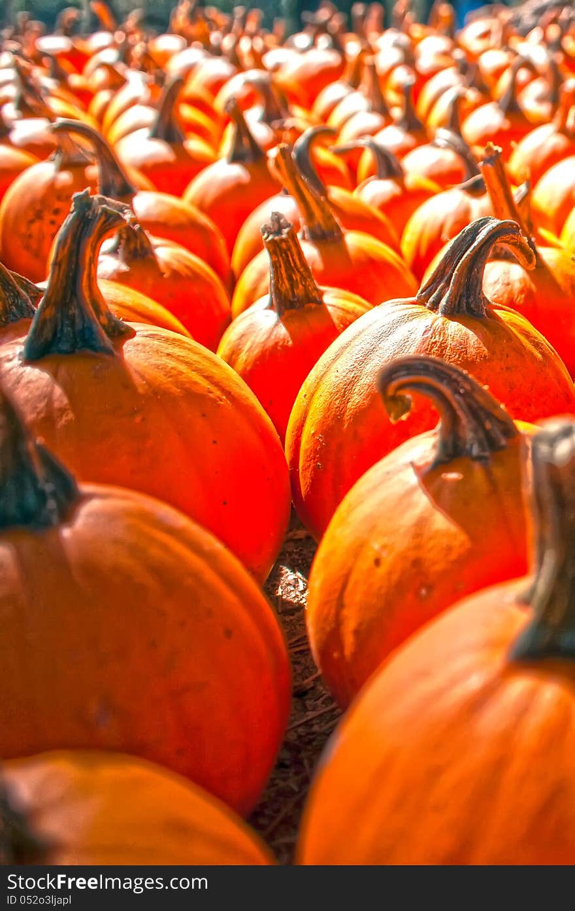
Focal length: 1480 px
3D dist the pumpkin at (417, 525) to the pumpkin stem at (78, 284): 12.4in
